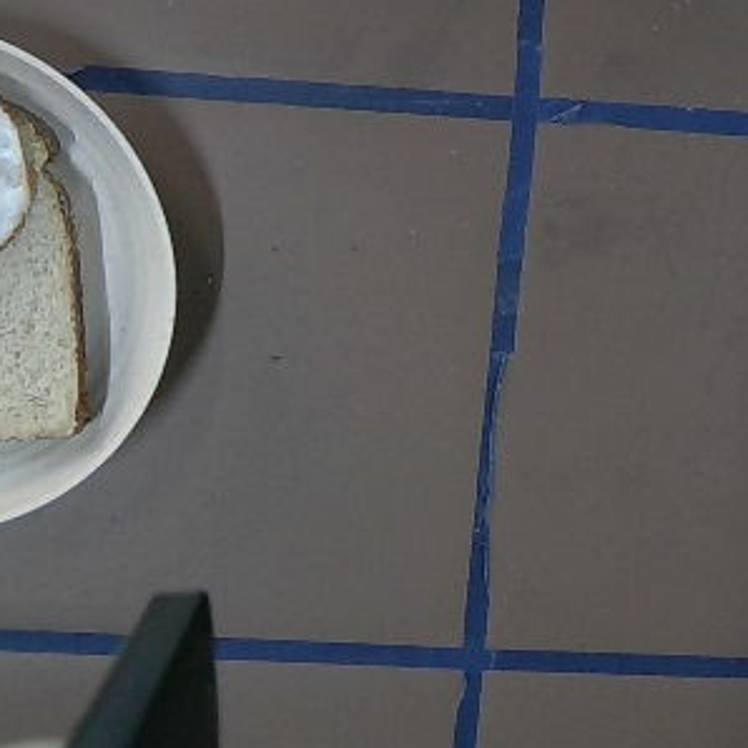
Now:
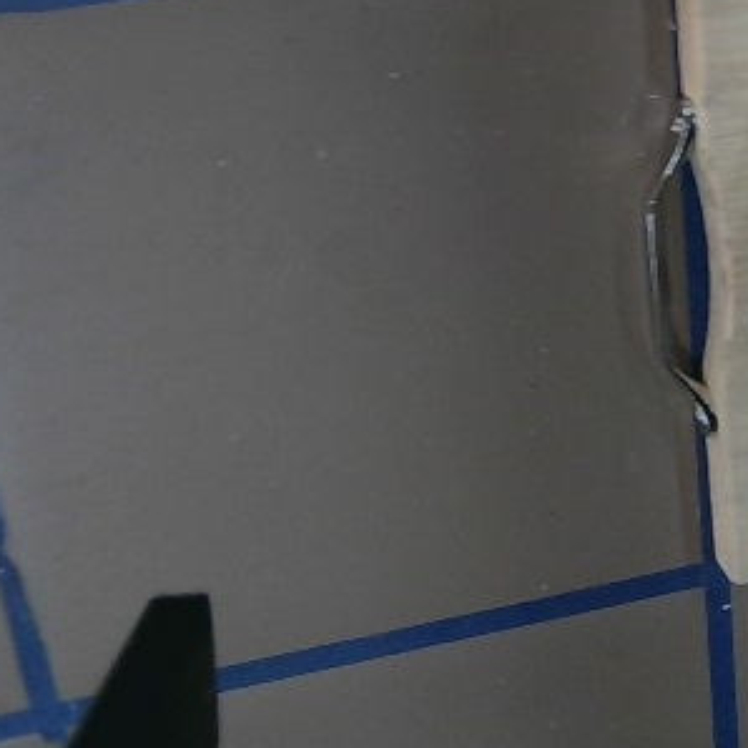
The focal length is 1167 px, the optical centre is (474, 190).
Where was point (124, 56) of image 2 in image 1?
[677, 171]
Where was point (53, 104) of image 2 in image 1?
[620, 193]
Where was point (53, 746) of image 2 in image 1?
[465, 685]
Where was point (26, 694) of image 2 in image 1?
[463, 635]
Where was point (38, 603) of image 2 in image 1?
[493, 564]
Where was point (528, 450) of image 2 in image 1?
out of view
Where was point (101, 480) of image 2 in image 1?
[567, 478]
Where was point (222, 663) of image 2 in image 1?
[608, 650]
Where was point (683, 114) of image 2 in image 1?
out of view
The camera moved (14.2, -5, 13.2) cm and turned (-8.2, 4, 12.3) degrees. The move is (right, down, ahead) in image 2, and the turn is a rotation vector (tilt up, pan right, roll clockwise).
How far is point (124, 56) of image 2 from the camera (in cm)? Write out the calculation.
Match in image 1: (677, 171)
Lens distortion: small
Corrected for the turn = (677, 171) rotated by (8.2, -4, -12.3) degrees = (570, -30)
Disparity in x = 570 - 124 = 446 px
Pixels from centre = 570 - 474 = 96 px
Depth = (focal length * move right - pixels from centre * move ahead) / disparity = (1167 * 14.2 - 96 * 13.2) / 446 = (16571.4 - 1267.2) / 446 = 15304.2 / 446 = 34.3 cm
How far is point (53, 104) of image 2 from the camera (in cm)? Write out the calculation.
Match in image 1: (620, 193)
Lens distortion: small
Corrected for the turn = (620, 193) rotated by (8.2, -4, -12.3) degrees = (519, 4)
Disparity in x = 519 - 53 = 466 px
Pixels from centre = 519 - 474 = 45 px
Depth = (focal length * move right - pixels from centre * move ahead) / disparity = (1167 * 14.2 - 45 * 13.2) / 466 = (16571.4 - 594) / 466 = 15977.4 / 466 = 34.3 cm
